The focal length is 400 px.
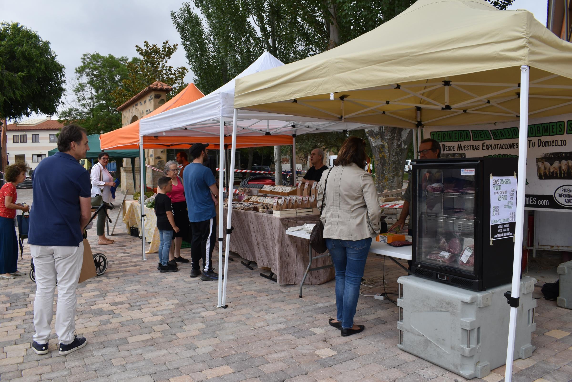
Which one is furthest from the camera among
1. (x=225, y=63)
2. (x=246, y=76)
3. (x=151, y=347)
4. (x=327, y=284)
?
(x=225, y=63)

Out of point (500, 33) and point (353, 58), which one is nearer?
point (500, 33)

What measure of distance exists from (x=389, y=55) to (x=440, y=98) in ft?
8.76

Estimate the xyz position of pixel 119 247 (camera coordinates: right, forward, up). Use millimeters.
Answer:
(-3340, 8062, -1137)

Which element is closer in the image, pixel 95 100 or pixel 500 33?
pixel 500 33

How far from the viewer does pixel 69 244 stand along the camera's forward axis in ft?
10.6

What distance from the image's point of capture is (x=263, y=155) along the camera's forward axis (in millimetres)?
38344

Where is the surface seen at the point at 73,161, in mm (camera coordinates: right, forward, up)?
(-1735, 3283, 242)

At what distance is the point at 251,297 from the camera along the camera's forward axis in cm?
479

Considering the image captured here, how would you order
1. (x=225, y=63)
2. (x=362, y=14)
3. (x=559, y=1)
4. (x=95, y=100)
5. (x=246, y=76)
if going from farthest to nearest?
(x=95, y=100), (x=225, y=63), (x=362, y=14), (x=559, y=1), (x=246, y=76)

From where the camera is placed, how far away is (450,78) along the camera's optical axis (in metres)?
3.92

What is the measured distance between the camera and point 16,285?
5418mm

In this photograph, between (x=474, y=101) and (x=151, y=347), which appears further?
(x=474, y=101)

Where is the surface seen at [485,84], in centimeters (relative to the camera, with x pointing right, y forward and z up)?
(170, 343, 91)

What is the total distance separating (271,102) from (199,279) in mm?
2955

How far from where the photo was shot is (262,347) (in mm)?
3426

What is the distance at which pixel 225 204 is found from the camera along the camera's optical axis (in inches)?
262

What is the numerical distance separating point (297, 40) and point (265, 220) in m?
11.7

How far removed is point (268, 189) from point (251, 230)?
1.02m

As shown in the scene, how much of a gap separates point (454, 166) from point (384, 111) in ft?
8.47

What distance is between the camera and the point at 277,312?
4246 millimetres

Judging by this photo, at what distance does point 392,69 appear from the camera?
286 cm

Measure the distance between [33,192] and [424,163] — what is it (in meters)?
3.16
